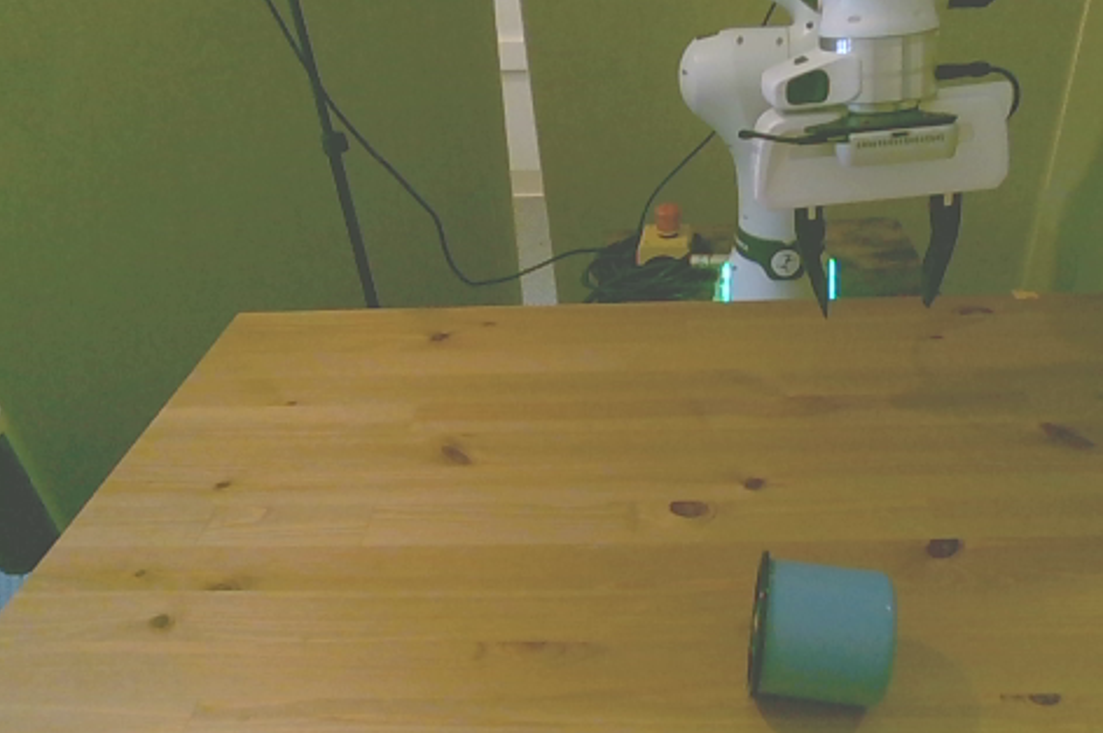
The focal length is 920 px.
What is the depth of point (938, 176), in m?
0.707
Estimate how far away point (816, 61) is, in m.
0.680
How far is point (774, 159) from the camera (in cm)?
70.2
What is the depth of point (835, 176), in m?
0.709
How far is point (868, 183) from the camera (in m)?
0.711
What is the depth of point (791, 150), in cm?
70.3
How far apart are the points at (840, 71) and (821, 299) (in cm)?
18.8
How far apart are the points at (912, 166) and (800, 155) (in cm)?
8.7
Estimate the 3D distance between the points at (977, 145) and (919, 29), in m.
0.107
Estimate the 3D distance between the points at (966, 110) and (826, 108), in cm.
10.9
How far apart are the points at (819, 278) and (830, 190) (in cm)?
7.7
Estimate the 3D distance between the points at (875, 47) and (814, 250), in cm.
16.5
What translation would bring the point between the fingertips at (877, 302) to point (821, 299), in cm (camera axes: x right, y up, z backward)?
-5.0, 0.1, 1.2
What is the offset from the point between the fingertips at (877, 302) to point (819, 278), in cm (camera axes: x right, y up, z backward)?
-5.3, 1.8, 2.1
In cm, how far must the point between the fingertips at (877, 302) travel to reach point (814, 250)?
7.8
